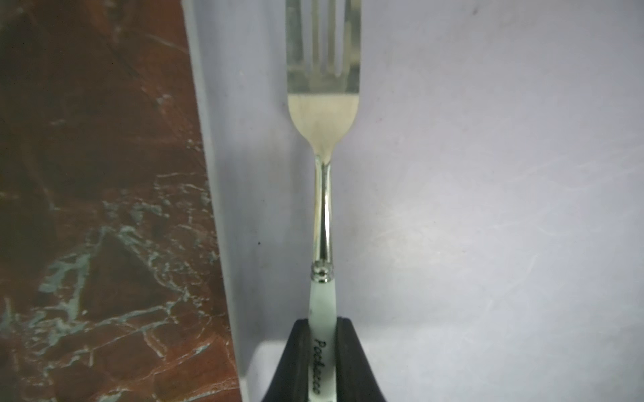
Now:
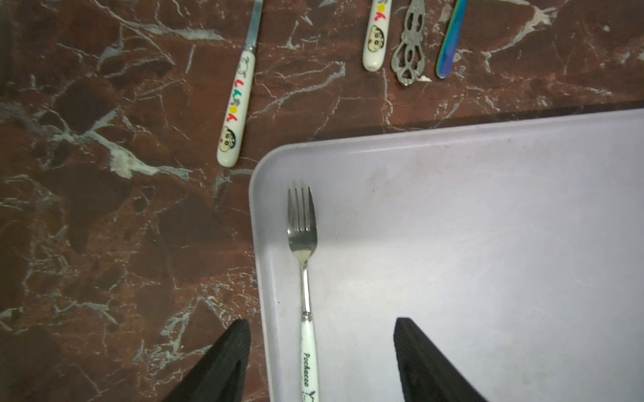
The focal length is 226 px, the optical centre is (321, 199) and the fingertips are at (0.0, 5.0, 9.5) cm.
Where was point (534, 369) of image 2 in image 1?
out of view
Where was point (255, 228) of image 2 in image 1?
[202, 89]
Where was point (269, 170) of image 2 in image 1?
out of view
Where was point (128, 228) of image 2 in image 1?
out of view
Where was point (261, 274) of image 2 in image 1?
[220, 183]
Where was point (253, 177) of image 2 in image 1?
out of view
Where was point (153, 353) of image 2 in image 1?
[31, 321]
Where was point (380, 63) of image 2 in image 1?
out of view
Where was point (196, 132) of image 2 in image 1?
out of view
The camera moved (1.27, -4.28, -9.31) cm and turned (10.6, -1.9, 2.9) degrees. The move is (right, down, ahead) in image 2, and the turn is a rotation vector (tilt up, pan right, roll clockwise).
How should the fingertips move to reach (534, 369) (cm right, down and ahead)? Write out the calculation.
In image 1: out of view, so can't triangulate
Depth by eye ≈ 18.8 cm
Right of the camera ≈ 17.8 cm
Down from the camera ≈ 13.2 cm
Offset = (right, down, depth) − fingertips = (17.8, 13.2, 18.8) − (0.0, 5.0, 9.5) = (17.8, 8.2, 9.3) cm
Between the fingers? no
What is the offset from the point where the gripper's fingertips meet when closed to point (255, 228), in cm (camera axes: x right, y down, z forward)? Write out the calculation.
In image 1: (202, 89)
Lens distortion: small
Corrected for the turn = (202, 89) rotated by (-10.6, 1.9, -2.9) degrees = (215, 144)
Parallax in y = 144 − 228 = -84 px
Pixels from centre = 144 − 199 = -55 px
Depth = (focal length × move down − pixels from centre × move ahead) ÷ parallax = (226 × (-4.28) − (-55) × (-9.31)) ÷ (-84) = (-967.28 − 512.05) ÷ (-84) = -1479.33 ÷ (-84) = 17.6 cm
Right of the camera ≈ -5.2 cm
Down from the camera ≈ 2.1 cm
Offset = (right, down, depth) − fingertips = (-5.2, 2.1, 17.6) − (0.0, 5.0, 9.5) = (-5.2, -2.9, 8.1) cm
Between the fingers? no
